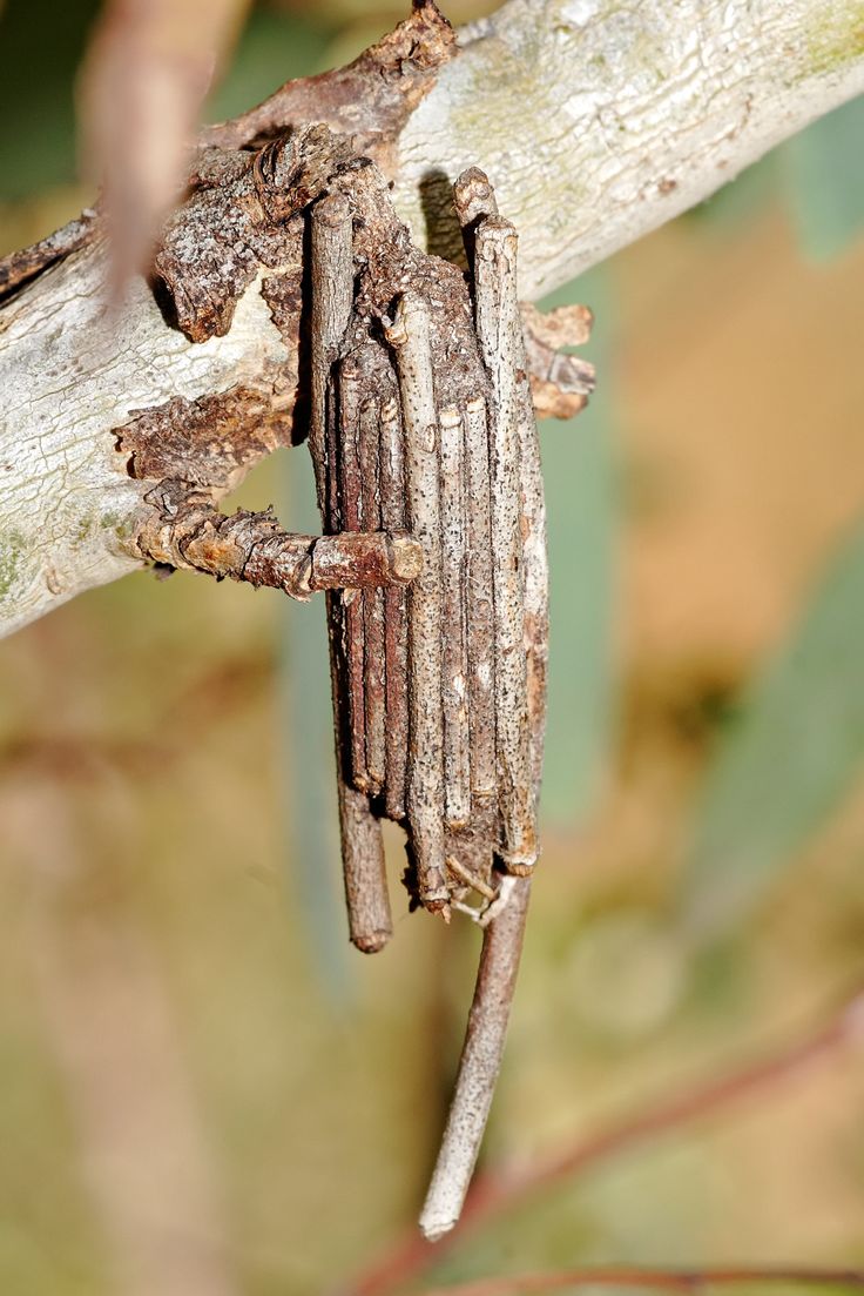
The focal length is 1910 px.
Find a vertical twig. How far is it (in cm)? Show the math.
Position in the image: (505, 538)
Edge pixels: (495, 216), (521, 870)
Size in pixels = √((521 - 495)² + (870 - 216)²) = 655 px
Physical size ≈ 3.3 cm
Distance = focal length · physical size / size in pixels = 1910 · 3.3 / 655 = 9.6 cm
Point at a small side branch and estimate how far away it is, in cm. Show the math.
Position in the image: (477, 1061)
Edge pixels: (436, 1241), (521, 878)
Size in pixels = √((521 - 436)² + (1241 - 878)²) = 373 px
Physical size ≈ 2.1 cm
Distance = focal length · physical size / size in pixels = 1910 · 2.1 / 373 = 10.8 cm
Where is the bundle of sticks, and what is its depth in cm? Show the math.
Position in the image: (456, 613)
Edge pixels: (363, 162), (449, 1228)
Size in pixels = √((449 - 363)² + (1228 - 162)²) = 1069 px
Physical size ≈ 5.5 cm
Distance = focal length · physical size / size in pixels = 1910 · 5.5 / 1069 = 9.8 cm
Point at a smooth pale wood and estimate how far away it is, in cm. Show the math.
Position in the image: (423, 598)
Edge pixels: (412, 291), (433, 904)
Size in pixels = √((433 - 412)² + (904 - 291)²) = 613 px
Physical size ≈ 3.1 cm
Distance = focal length · physical size / size in pixels = 1910 · 3.1 / 613 = 9.7 cm
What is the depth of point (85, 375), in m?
0.101
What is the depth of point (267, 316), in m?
0.102
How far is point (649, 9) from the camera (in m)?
0.107
